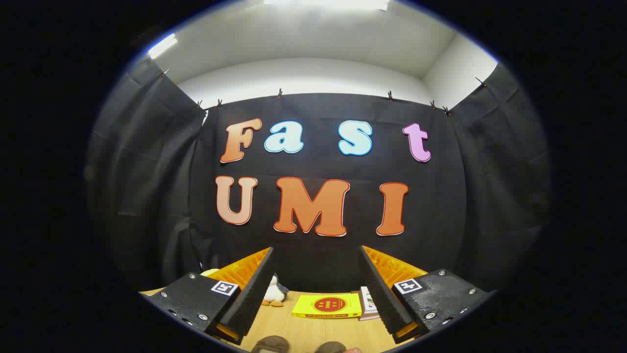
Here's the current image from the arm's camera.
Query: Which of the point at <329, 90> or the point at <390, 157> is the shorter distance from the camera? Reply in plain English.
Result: The point at <390, 157>, by the look of it.
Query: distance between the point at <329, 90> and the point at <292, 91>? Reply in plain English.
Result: That's roughly 12.2 inches.
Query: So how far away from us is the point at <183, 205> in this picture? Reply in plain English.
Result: 32.2 inches from the camera.
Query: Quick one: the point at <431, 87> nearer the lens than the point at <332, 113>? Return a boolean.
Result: False
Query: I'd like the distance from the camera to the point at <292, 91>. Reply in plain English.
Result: 44.5 inches.
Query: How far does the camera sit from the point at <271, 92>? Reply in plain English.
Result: Its depth is about 45.1 inches.
